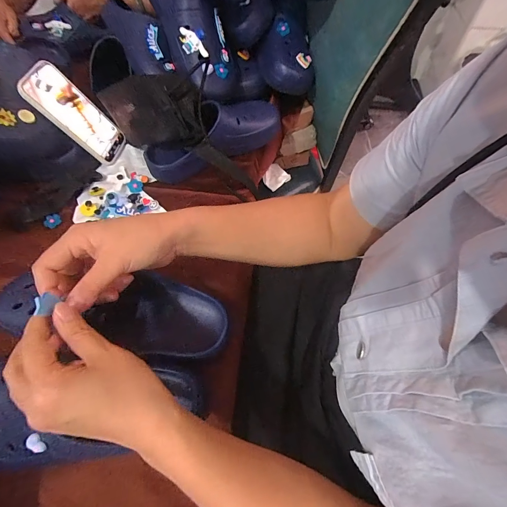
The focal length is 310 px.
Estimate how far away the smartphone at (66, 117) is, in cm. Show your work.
Opposite edges: (27, 71), (117, 157)
True size across the view: about 21.3 cm
Apparent size = sqrt((117 - 27)^2 + (157 - 71)^2) = 124 px
Distance = focal length * true size / apparent size = 310 * 21.3 / 124 = 53.2 cm
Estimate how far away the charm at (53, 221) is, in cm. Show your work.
Opposite edges: (43, 221), (62, 221)
True size across the view: about 3.1 cm
Apparent size = 62 - 43 = 19 px
Distance = focal length * true size / apparent size = 310 * 3.1 / 19 = 50.6 cm
